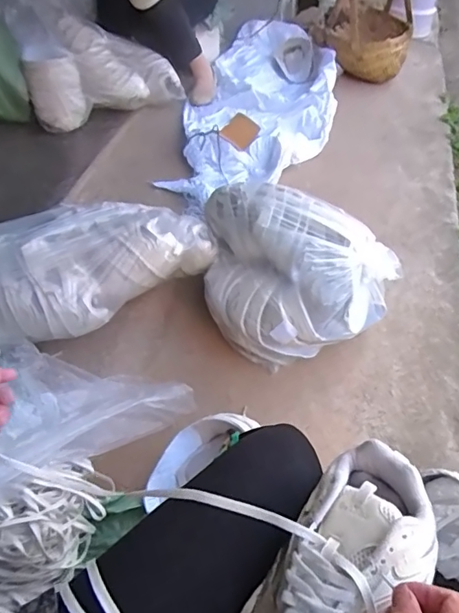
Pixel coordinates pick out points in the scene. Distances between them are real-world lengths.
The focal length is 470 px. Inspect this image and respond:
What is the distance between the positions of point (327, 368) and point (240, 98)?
1.132 metres

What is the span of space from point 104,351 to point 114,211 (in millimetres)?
323

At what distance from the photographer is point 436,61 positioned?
211.5cm

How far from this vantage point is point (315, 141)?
154.0cm

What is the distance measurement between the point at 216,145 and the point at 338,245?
71.5cm

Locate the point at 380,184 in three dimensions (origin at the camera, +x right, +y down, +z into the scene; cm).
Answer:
(46.9, -37.8, 145.8)

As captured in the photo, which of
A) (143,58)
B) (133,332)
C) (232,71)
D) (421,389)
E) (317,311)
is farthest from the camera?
(232,71)

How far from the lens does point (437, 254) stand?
1.227 m

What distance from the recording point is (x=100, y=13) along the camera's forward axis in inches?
67.12

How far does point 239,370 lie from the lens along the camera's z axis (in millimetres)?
983

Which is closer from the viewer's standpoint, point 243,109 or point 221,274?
point 221,274

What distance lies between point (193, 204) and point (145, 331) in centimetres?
42.0

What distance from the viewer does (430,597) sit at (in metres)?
0.302

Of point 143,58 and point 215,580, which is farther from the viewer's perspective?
point 143,58

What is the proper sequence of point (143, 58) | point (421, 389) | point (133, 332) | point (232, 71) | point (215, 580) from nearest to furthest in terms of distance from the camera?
point (215, 580), point (421, 389), point (133, 332), point (143, 58), point (232, 71)

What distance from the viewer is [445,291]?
1140 millimetres

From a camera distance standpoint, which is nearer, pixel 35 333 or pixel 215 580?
pixel 215 580

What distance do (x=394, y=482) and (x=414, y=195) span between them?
3.915 feet

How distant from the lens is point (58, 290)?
90.9 centimetres

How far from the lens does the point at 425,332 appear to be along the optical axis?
1037mm

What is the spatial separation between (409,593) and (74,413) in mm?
620

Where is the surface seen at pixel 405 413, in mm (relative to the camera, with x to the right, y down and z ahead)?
(348, 211, 913)

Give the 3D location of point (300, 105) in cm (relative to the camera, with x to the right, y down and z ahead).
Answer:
(24.6, -68.9, 163.3)
